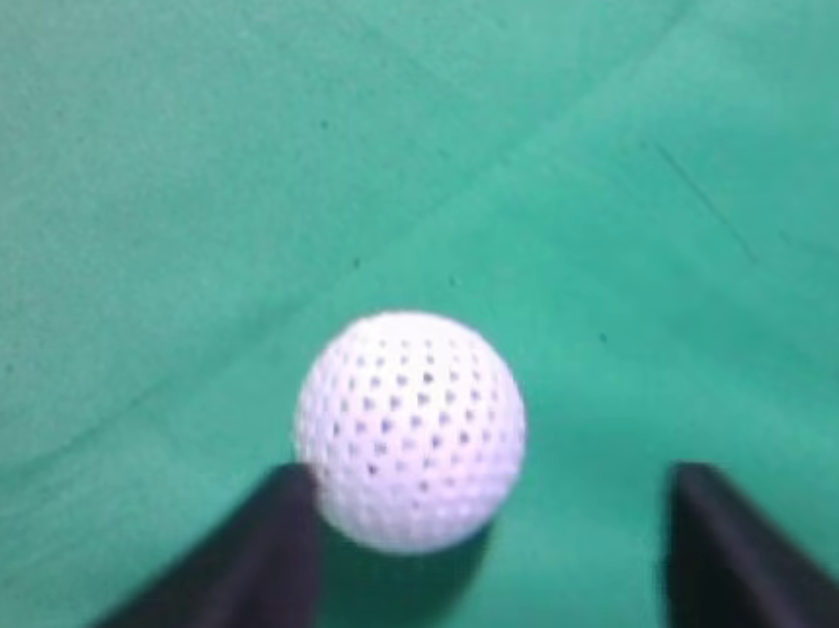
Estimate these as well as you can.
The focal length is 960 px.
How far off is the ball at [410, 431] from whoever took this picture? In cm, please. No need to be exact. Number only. 15
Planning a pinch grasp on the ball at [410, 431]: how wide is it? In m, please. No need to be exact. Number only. 0.04
